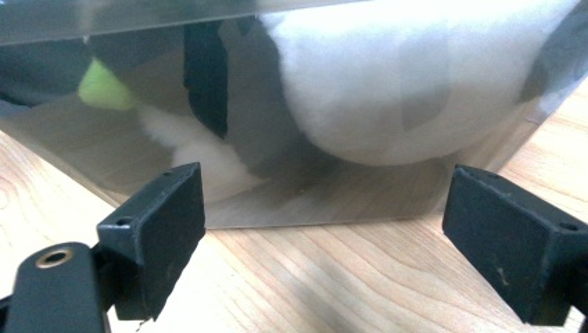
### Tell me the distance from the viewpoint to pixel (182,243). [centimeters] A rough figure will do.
8 centimeters

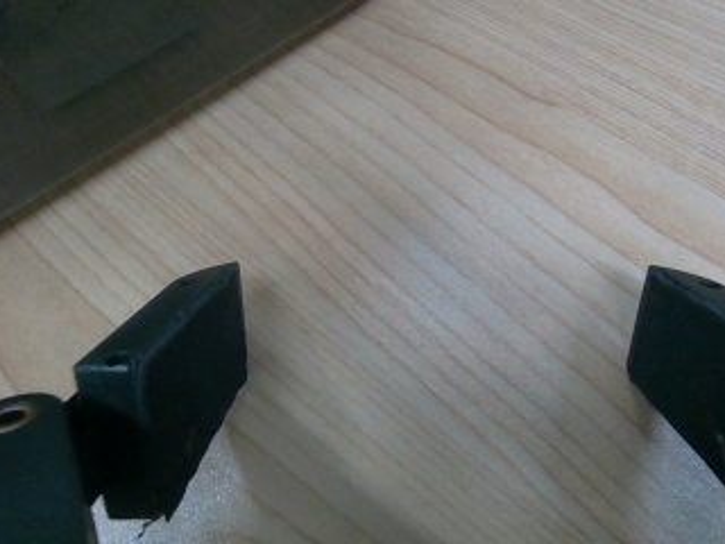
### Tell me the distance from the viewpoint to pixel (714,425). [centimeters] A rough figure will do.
7 centimeters

